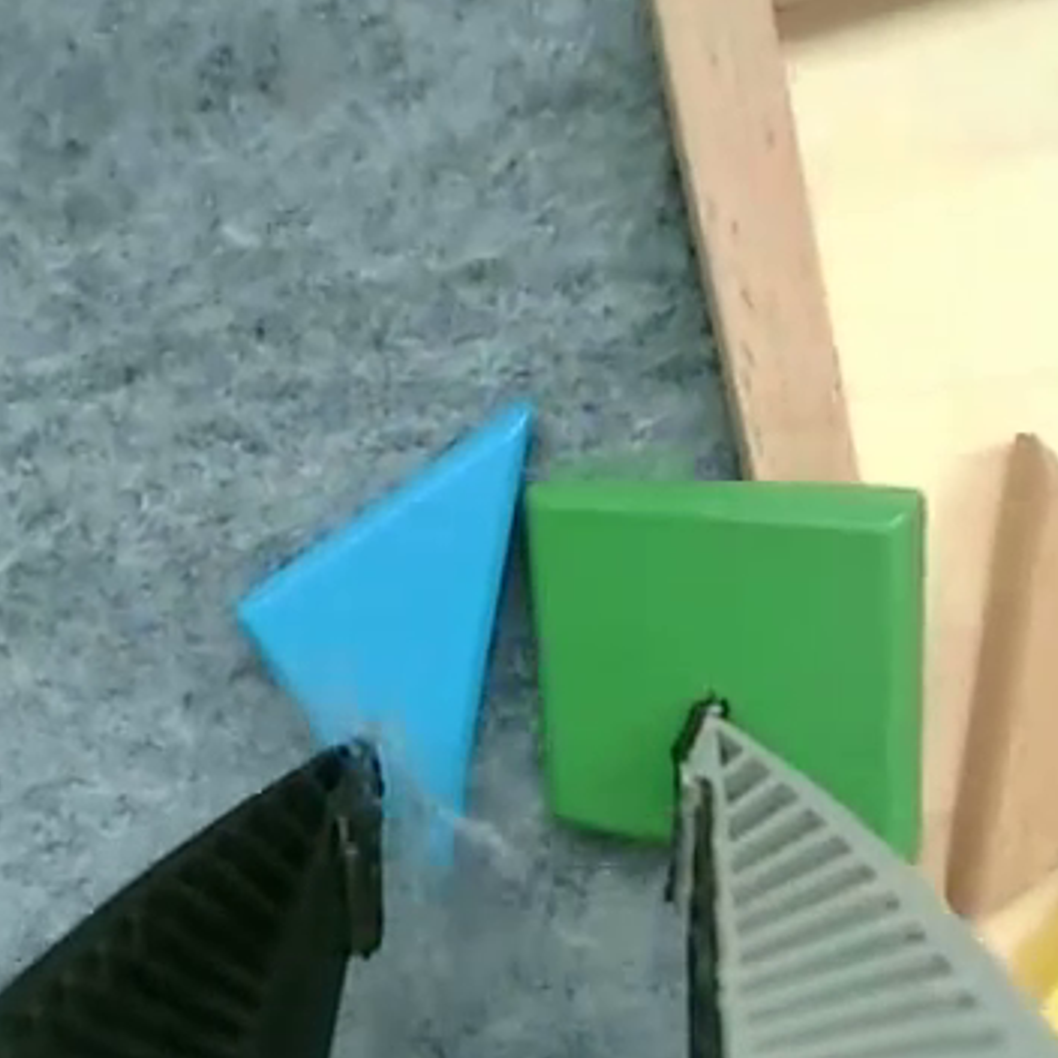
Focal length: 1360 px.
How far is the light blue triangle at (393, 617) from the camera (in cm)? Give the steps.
Real size ≈ 2.4 cm
Opposite edges: (250, 592), (493, 635)
Size in pixels = √((493 - 250)² + (635 - 592)²) = 247 px
Distance = focal length · real size / size in pixels = 1360 · 2.4 / 247 = 13.2 cm
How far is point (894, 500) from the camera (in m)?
0.114
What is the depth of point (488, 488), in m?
0.126
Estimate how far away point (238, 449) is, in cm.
13.5
